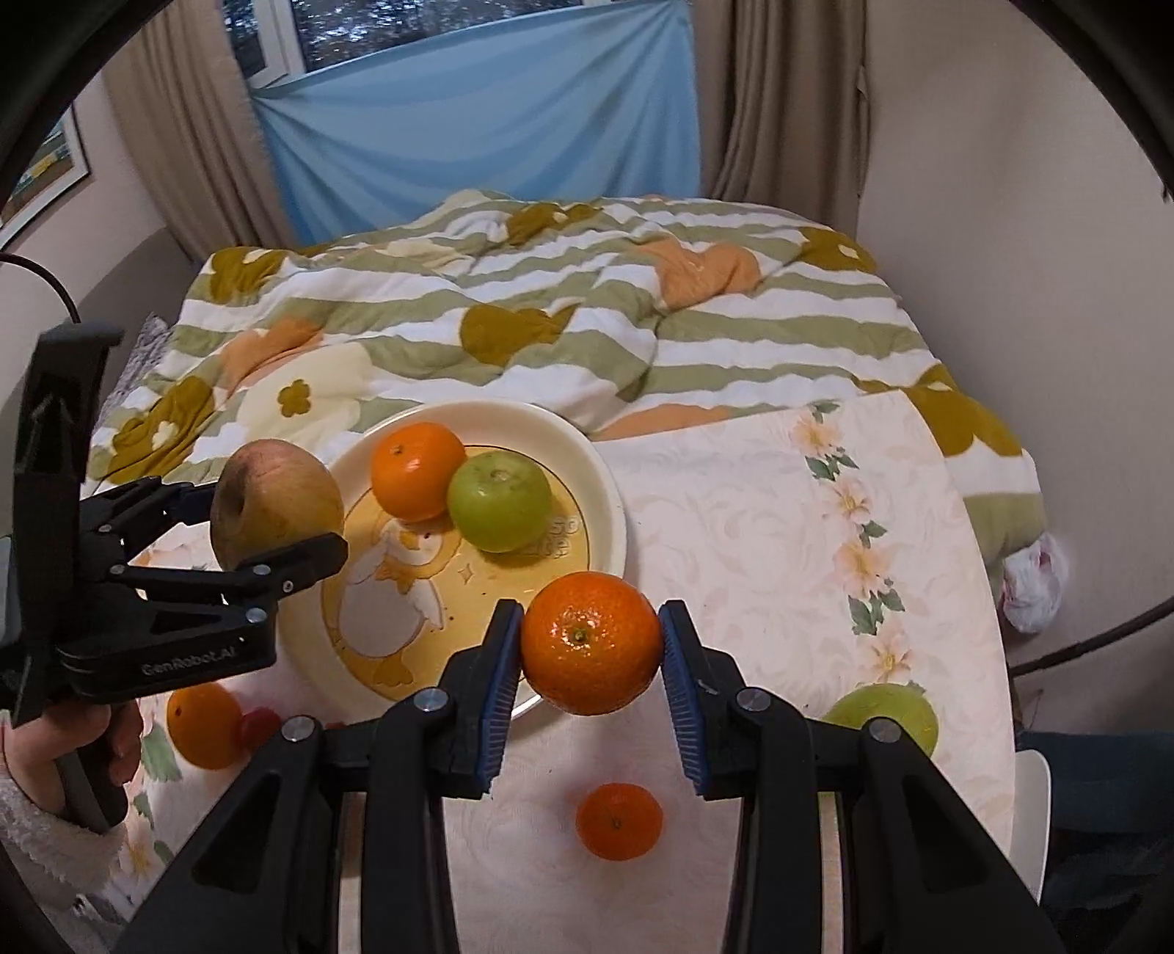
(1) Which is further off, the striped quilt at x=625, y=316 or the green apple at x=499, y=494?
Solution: The striped quilt.
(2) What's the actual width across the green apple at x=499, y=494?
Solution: 50mm.
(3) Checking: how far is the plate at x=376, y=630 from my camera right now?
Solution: 219mm.
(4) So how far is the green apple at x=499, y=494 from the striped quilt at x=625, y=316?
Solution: 469mm.
